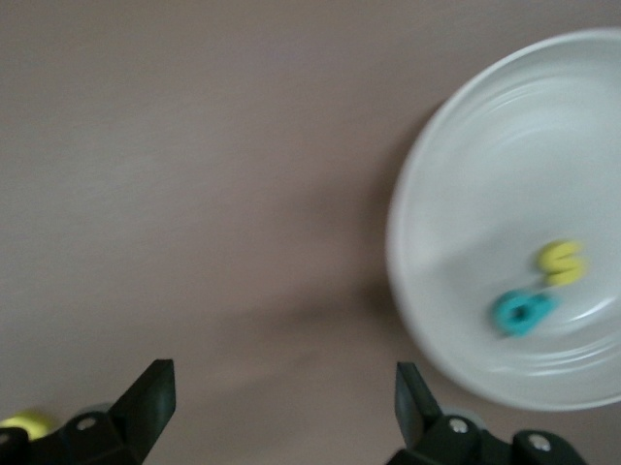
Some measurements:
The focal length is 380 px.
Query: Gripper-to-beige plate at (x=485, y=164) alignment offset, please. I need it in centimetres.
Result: 10.6 cm to the right, 9.3 cm up
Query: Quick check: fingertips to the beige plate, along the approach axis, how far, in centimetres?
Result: 5.1 cm
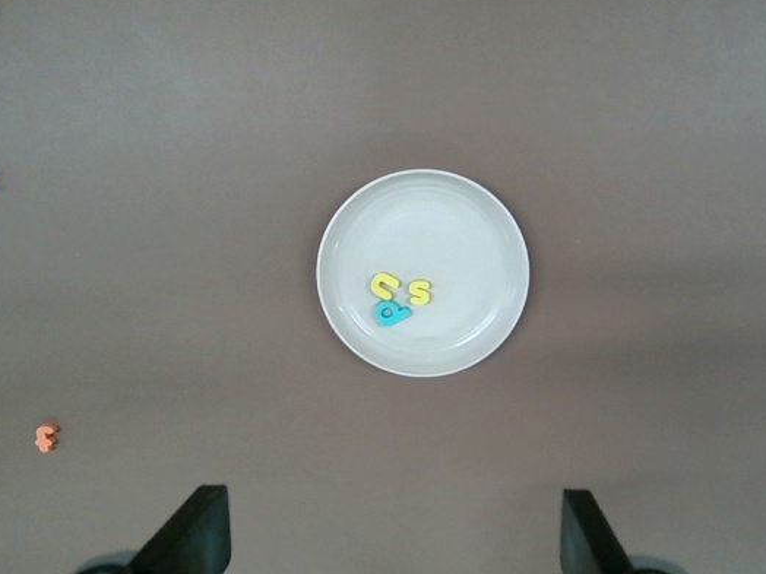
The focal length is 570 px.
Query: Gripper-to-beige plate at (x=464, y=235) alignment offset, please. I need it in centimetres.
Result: 3.9 cm to the right, 7.3 cm up
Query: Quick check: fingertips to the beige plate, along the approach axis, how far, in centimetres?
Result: 38.2 cm
